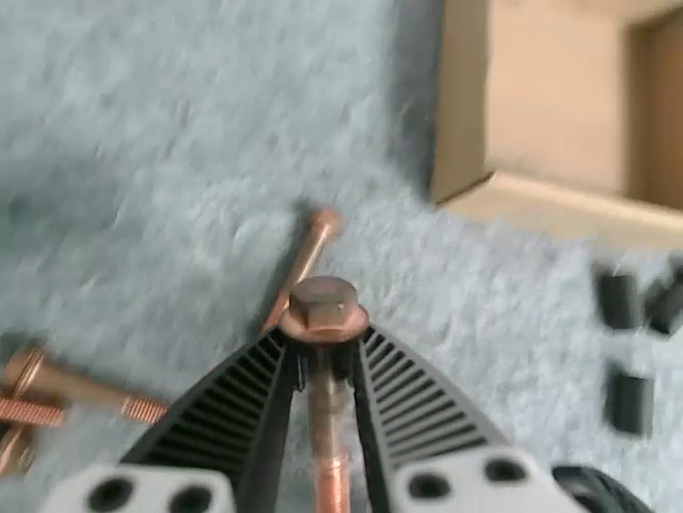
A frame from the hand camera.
Prompt: What distance separates the spot at (527,281) from the camera? In cm, please.
Response: 26.9

Prompt: Let me check the distance from the spot at (205,348) to the spot at (183,46). In cm, please.
Response: 14.4

Prompt: In terms of distance from the camera, does the spot at (128,324) exceed the spot at (378,371)?
Response: yes

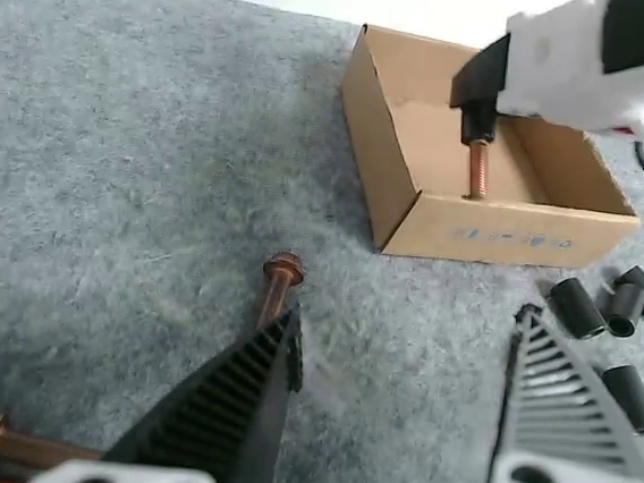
Prompt: What distance separates the spot at (586,68) from the camera? In cm, please.
Response: 17.3

Prompt: Let me check the distance from the spot at (636,361) to the spot at (200,93). In cm, please.
Response: 31.2

Prompt: In terms of distance from the camera, does the spot at (536,473) exceed the spot at (200,93)?
Response: no

